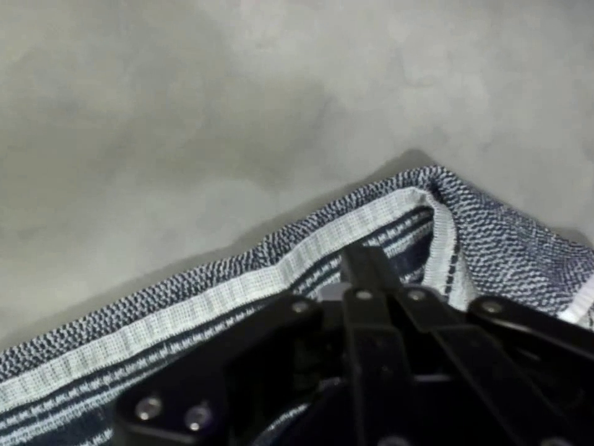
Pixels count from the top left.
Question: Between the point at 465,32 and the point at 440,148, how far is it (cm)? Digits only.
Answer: 6.8

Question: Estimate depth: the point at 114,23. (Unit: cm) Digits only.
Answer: 21.6

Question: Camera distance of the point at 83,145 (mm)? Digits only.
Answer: 219

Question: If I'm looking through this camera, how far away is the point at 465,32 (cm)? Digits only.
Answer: 26.8

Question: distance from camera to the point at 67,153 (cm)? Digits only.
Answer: 21.8

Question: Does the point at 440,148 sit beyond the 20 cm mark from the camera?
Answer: Yes.

